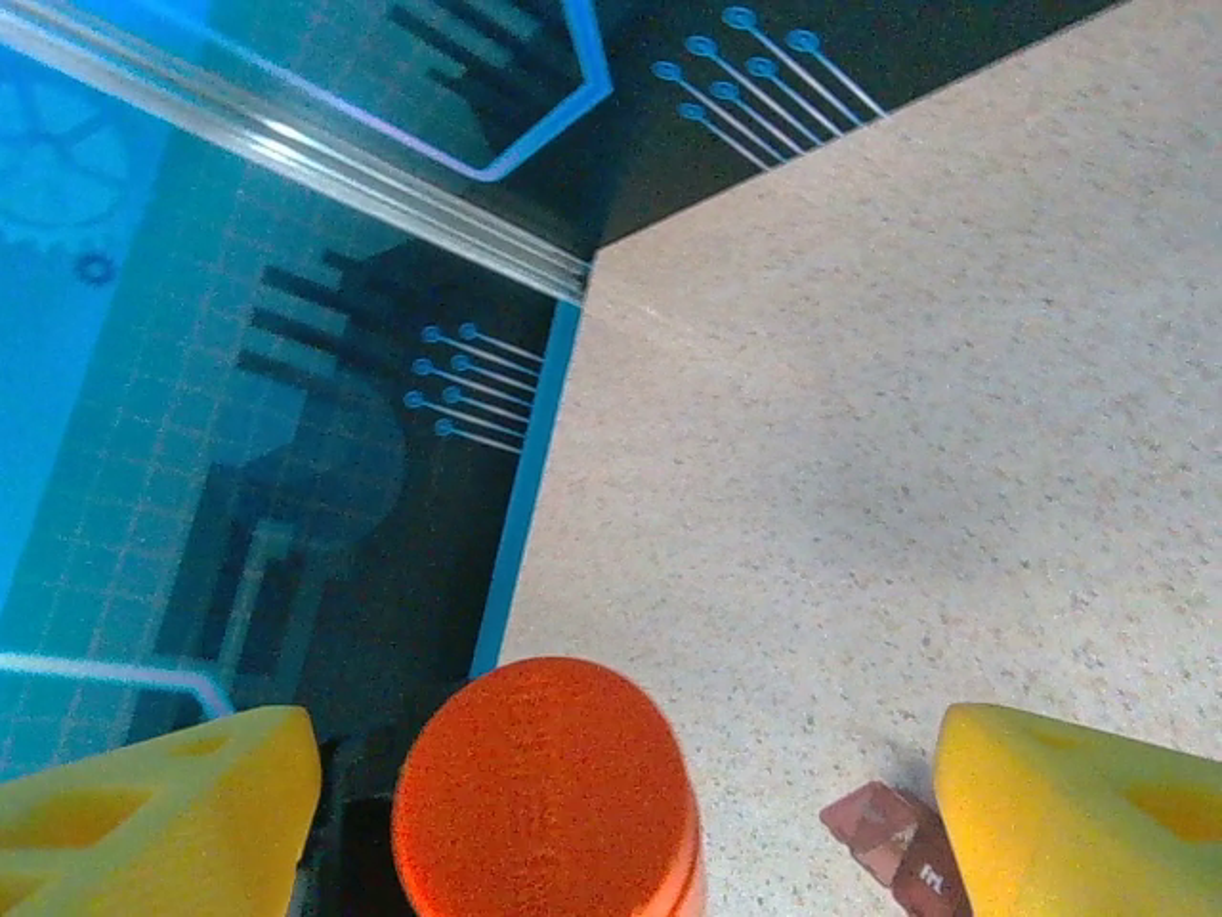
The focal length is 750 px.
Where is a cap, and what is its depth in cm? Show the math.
Location: (543, 793)
Edges: (398, 787), (692, 787)
Apparent span = 692 - 398 = 294 px
True span ≈ 5.0 cm
Distance = focal length · true span / apparent span = 750 · 5.0 / 294 = 12.8 cm
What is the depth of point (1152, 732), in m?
0.295
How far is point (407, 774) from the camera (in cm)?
12.8
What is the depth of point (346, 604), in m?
0.740
